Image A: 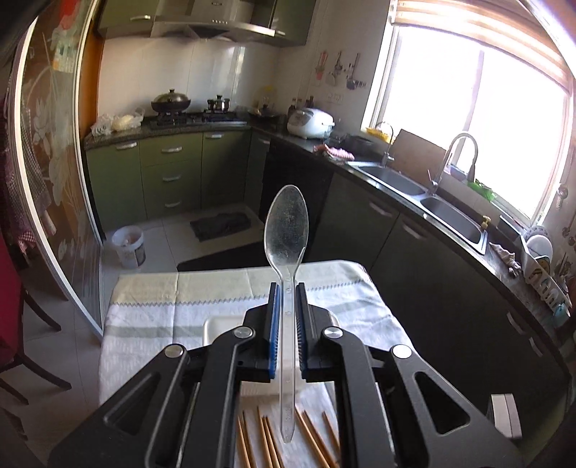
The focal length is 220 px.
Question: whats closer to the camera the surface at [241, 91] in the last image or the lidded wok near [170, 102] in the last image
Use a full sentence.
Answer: Comparing the surface at [241, 91] in the last image and the lidded wok near [170, 102] in the last image, the smaller distance from the camera belongs to the lidded wok near [170, 102] in the last image.

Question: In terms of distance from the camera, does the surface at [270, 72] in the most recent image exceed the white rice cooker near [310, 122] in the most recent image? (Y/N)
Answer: Y.

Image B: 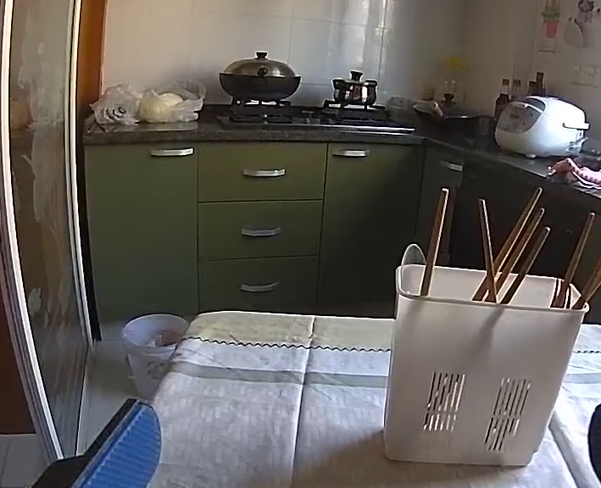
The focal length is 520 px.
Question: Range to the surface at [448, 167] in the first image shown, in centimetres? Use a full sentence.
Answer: The surface at [448, 167] in the first image shown lies at roughly 103 centimetres from the camera.

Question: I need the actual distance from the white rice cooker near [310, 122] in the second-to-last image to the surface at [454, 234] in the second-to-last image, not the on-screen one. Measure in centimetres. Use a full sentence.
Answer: The 3D distance between the white rice cooker near [310, 122] in the second-to-last image and the surface at [454, 234] in the second-to-last image comes to 113 centimetres.

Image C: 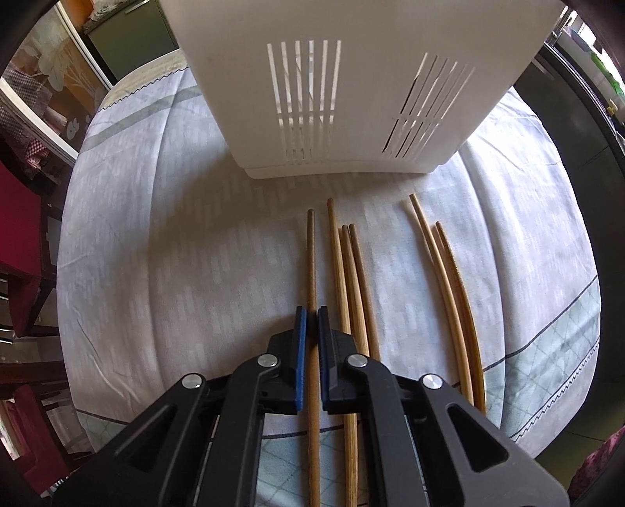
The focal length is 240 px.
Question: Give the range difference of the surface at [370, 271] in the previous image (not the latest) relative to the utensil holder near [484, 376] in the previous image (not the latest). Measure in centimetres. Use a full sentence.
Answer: The depth offset of the surface at [370, 271] in the previous image (not the latest) relative to the utensil holder near [484, 376] in the previous image (not the latest) is 177 centimetres.

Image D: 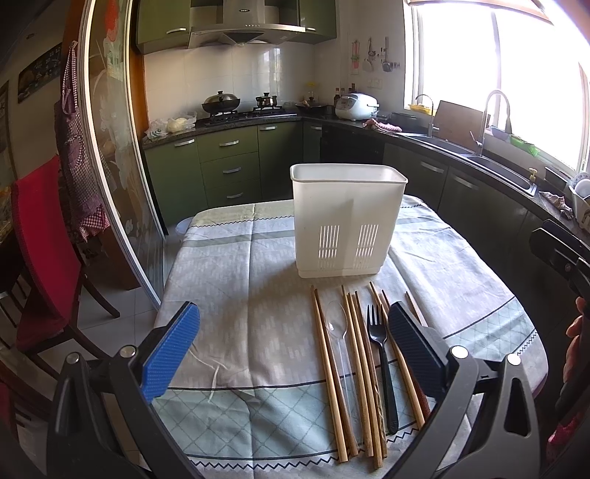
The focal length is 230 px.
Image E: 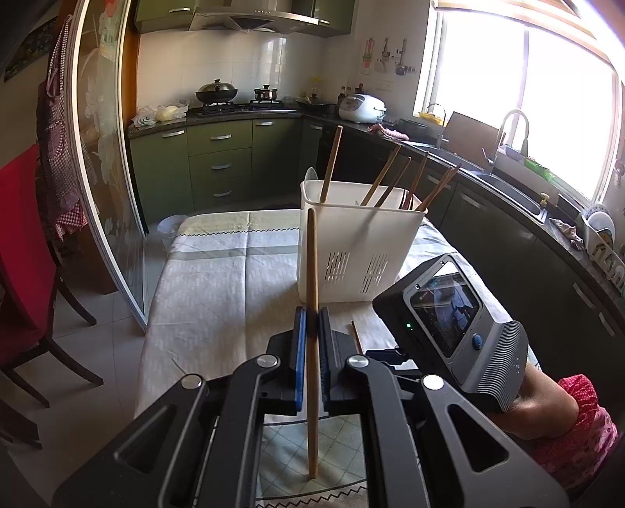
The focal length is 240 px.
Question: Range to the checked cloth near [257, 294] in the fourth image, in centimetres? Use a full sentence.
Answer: The checked cloth near [257, 294] in the fourth image lies at roughly 32 centimetres from the camera.

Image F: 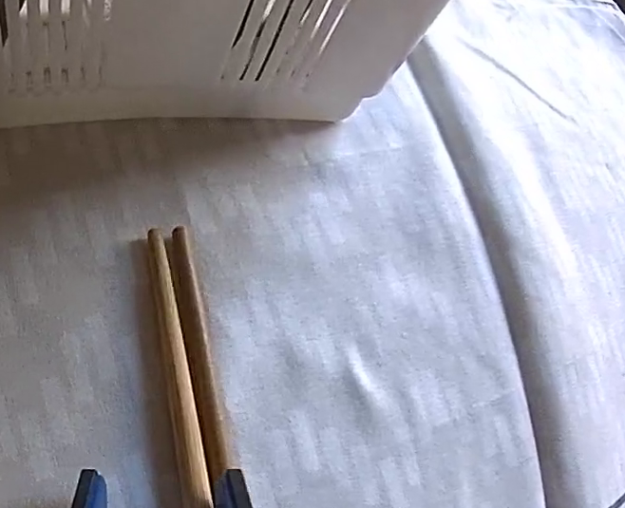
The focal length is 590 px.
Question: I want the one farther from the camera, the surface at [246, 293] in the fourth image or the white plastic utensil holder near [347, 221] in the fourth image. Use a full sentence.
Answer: Ranking the surface at [246, 293] in the fourth image and the white plastic utensil holder near [347, 221] in the fourth image by depth, the farther comes out as the surface at [246, 293] in the fourth image.

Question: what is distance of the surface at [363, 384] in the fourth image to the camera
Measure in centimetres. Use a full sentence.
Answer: As far as I can tell, the surface at [363, 384] in the fourth image is 20 centimetres from the camera.

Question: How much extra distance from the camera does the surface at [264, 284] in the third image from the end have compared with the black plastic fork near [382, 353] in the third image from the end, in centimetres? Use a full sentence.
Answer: Relative to the black plastic fork near [382, 353] in the third image from the end, the surface at [264, 284] in the third image from the end is further back by 10 centimetres.

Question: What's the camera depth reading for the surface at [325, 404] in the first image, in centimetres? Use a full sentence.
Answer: The surface at [325, 404] in the first image appears at a camera distance of 27 centimetres.

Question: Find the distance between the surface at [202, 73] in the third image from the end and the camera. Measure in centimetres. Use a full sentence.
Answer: The surface at [202, 73] in the third image from the end appears at a camera distance of 154 centimetres.

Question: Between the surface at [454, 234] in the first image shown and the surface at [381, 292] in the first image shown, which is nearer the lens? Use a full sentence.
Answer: Of the surface at [381, 292] in the first image shown and the surface at [454, 234] in the first image shown, nearest the camera position is the surface at [454, 234] in the first image shown.

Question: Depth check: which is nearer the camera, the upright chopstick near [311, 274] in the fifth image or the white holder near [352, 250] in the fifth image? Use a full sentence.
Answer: Depth-wise, of the upright chopstick near [311, 274] in the fifth image and the white holder near [352, 250] in the fifth image, the nearer is the upright chopstick.

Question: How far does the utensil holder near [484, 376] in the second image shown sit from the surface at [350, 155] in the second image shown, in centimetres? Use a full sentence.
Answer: In the real scene, the surface at [350, 155] in the second image shown and the utensil holder near [484, 376] in the second image shown are separated by 162 centimetres, point to point.

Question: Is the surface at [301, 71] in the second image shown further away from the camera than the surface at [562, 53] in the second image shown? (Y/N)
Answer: Y.

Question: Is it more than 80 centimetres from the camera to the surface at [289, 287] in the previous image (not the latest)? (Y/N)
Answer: N.

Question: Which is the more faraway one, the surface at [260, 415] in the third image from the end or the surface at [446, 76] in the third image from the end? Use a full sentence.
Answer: Between the surface at [446, 76] in the third image from the end and the surface at [260, 415] in the third image from the end, the one that lies farther from the camera is the surface at [446, 76] in the third image from the end.

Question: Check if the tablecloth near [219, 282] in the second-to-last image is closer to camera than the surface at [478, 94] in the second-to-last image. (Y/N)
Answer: Y.

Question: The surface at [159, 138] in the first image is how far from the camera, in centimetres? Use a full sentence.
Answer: The scene depth at the surface at [159, 138] in the first image is 122 centimetres.

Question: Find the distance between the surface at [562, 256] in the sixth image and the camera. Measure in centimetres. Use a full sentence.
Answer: Measured from the camera, the surface at [562, 256] in the sixth image is 20 centimetres away.

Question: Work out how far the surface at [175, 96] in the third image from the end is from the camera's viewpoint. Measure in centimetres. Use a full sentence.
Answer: Measured from the camera, the surface at [175, 96] in the third image from the end is 155 centimetres away.

